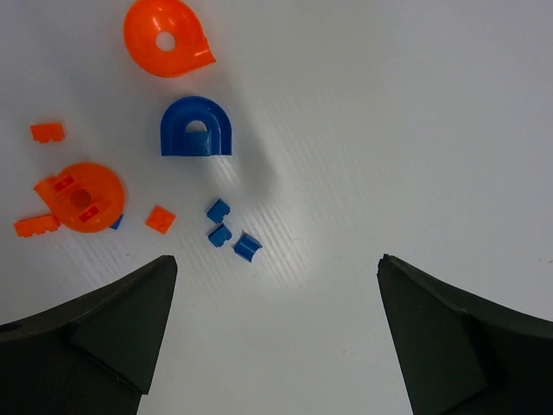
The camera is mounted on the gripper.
Would a small pan to the left move the orange rounded lego seen at [150, 17] closer to the edge of the picture?

no

Splitting the photo down the middle, which half would be safe to throw away if the orange rounded lego seen at [150, 17] is needed, left or right?

right

If a right-to-left scan line sweeps across the photo, does it pass the gripper after or before the orange brick seen at [160, 220]?

before

